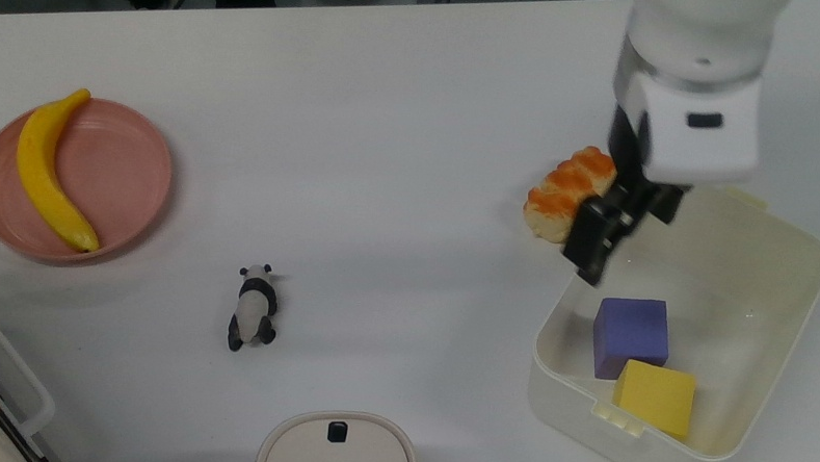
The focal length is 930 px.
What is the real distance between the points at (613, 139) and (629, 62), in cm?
7.3
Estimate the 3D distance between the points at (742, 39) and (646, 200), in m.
0.16
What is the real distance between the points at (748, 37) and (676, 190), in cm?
21.5
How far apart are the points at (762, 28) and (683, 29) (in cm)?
4.5
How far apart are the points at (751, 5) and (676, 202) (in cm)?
25.3
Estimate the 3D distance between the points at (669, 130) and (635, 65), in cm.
5.1
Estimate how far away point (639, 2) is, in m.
0.55
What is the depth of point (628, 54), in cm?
57.6
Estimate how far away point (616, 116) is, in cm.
63.1
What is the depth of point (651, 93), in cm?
55.7
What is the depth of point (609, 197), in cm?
65.2
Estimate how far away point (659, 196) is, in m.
0.66
